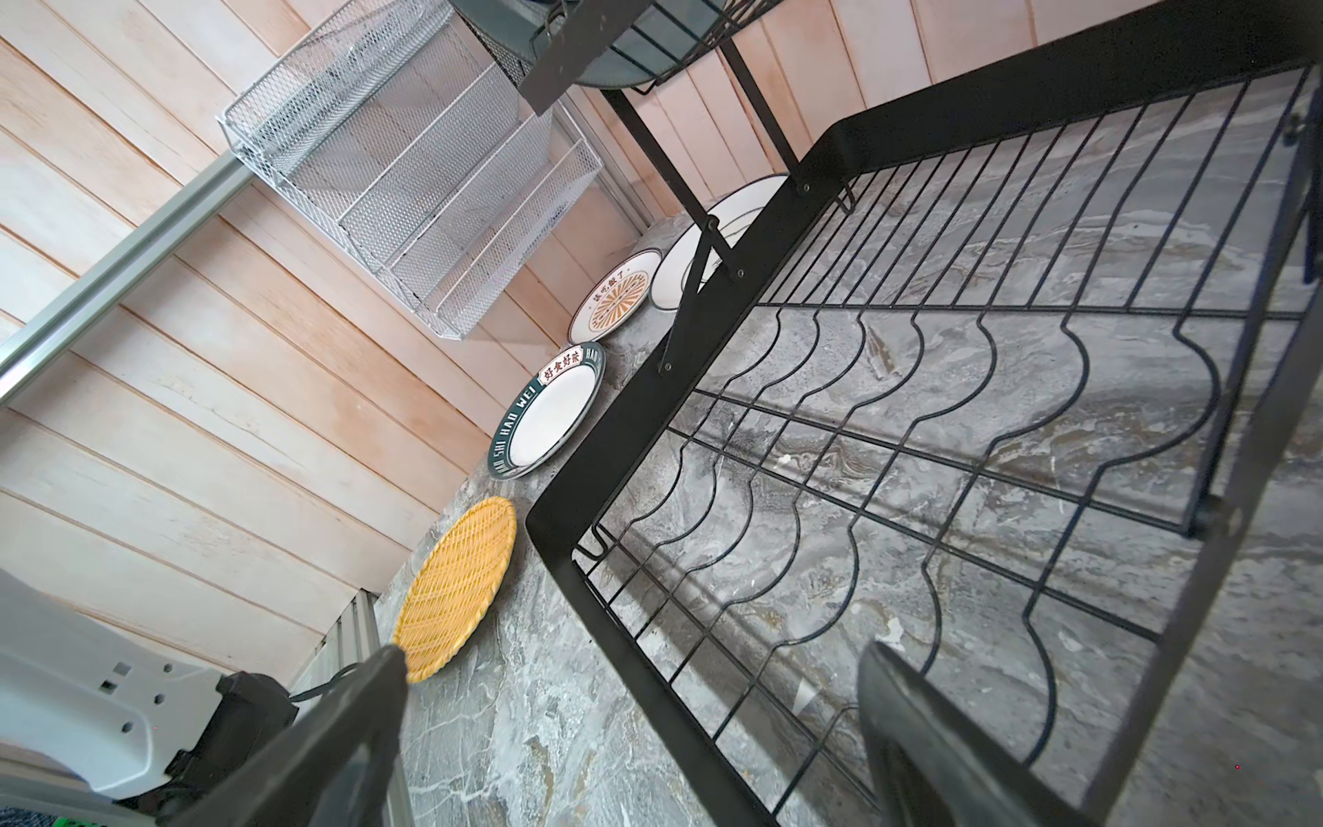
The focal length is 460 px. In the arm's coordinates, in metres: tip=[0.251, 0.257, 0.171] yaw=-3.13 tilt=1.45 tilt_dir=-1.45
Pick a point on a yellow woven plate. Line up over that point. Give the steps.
Yellow woven plate: pixel (457, 584)
Where the gripper would land: below the picture
Error right in the picture ≈ -0.340 m
Error up in the picture ≈ 0.240 m
Picture right, in the arm's axes = (cos(yaw), sin(yaw)) = (cos(-3.13), sin(-3.13)) = (-1.000, -0.012)
Picture up, in the arm's axes = (-sin(yaw), cos(yaw)) = (0.012, -1.000)
Move = error right * picture right + error up * picture up = -0.340 * (-1.000, -0.012) + 0.240 * (0.012, -1.000) = (0.343, -0.236) m
Goal = tip + move = (0.251, 0.257) + (0.343, -0.236) = (0.594, 0.021) m
Length of the move = sqrt(0.343^2 + (-0.236)^2) = 0.416 m
Lined up before moving (within 0.02 m)? 0.416 >= 0.02, so no
